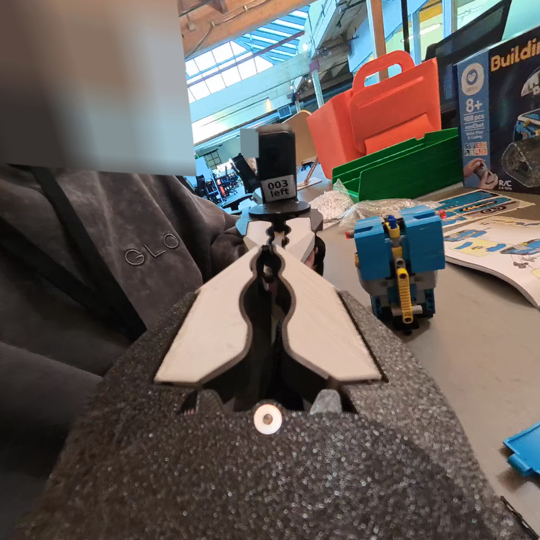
| further back: the spot at (418, 4) or the spot at (204, 374) | spot at (418, 4) |
| the spot at (300, 254) vs the spot at (437, 99) nearer camera | spot at (300, 254) |
| extra camera distance the spot at (386, 28) compared to the spot at (356, 246) (mm) | 4773 |
| the spot at (97, 186) depth (from camera) (mm) | 261 |
| measured distance the spot at (418, 4) to the spot at (356, 246) (mm) | 7322 |
| the spot at (204, 374) distance from the spot at (97, 186) (mm) | 289 |
